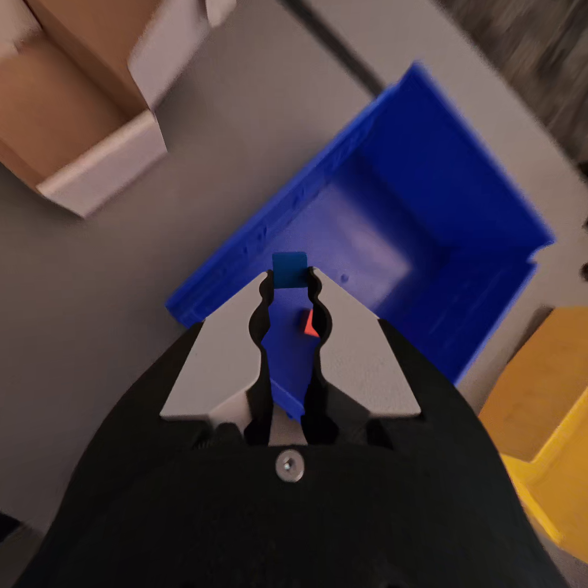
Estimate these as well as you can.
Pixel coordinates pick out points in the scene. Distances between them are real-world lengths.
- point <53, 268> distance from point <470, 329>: 0.394 meters
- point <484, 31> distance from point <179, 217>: 1.964 meters
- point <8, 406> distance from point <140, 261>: 0.169 meters
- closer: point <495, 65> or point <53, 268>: point <53, 268>
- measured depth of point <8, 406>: 0.220 meters
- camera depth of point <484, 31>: 1.271 meters
